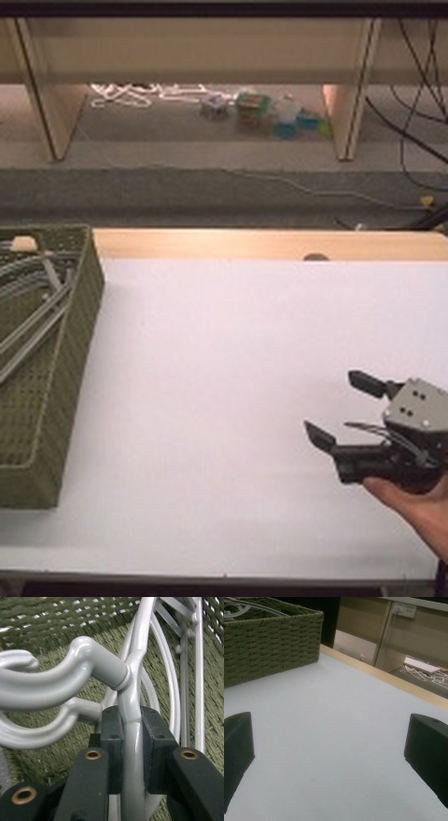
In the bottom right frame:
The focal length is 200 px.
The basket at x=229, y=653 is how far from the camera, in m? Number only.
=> 0.344
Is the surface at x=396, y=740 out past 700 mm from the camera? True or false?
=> False.
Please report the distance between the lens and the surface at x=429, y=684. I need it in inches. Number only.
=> 83.3
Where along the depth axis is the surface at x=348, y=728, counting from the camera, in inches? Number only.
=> 13.0
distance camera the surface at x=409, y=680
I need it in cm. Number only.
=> 212.5
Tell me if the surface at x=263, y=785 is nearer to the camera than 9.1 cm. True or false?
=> False.
